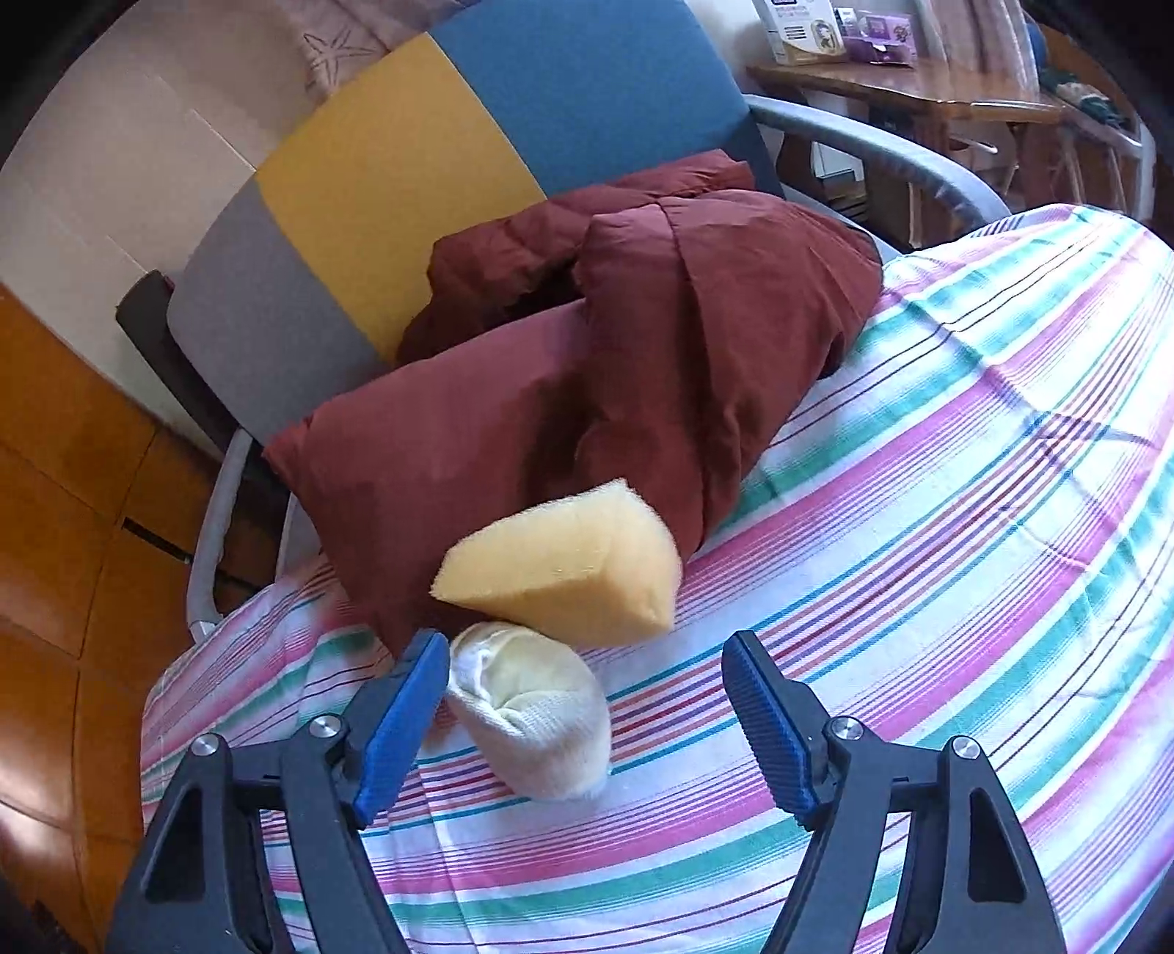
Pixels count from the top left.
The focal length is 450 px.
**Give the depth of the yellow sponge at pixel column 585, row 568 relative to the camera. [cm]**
Around 13.0 centimeters.

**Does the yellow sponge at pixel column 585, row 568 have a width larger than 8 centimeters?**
Nope.

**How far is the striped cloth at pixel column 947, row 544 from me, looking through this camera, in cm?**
Around 14.5 centimeters.

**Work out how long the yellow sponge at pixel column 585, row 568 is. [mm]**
Around 70 millimeters.

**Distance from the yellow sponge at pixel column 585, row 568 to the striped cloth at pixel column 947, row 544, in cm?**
Around 15.5 centimeters.

